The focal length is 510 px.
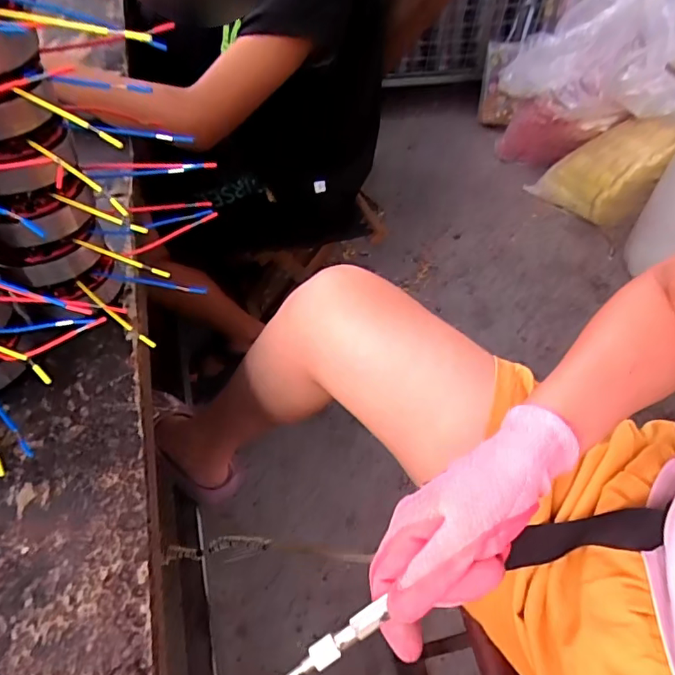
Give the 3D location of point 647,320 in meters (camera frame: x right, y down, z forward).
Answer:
(0.215, -0.011, 0.356)

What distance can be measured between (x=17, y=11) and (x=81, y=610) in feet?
1.14

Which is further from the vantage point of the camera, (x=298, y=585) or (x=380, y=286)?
(x=298, y=585)

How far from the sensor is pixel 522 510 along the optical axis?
0.27 meters

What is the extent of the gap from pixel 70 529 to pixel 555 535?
337 mm

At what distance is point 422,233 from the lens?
4.528 ft

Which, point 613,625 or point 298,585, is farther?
point 298,585

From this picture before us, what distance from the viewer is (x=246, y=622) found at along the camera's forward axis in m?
0.79

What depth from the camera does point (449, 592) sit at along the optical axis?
26.6 centimetres

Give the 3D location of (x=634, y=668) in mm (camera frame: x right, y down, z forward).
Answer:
(176, 195, 294)

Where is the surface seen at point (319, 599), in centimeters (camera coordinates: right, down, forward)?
(-2.9, 43.0, 82.2)

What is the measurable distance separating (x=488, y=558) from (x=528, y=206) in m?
1.36

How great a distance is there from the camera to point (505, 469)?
282 mm

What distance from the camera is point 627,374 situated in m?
0.34

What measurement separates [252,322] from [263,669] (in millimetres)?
583

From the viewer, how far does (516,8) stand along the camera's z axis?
1.56 meters

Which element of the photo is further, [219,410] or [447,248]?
[447,248]

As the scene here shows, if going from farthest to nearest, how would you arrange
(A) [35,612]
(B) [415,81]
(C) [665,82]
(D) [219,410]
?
(B) [415,81]
(C) [665,82]
(D) [219,410]
(A) [35,612]

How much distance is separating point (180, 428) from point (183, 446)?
30mm

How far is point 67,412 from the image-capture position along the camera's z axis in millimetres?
387

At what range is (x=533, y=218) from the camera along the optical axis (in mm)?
1422

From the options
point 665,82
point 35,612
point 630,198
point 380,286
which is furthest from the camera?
point 630,198

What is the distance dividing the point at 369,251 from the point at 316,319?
0.85 metres
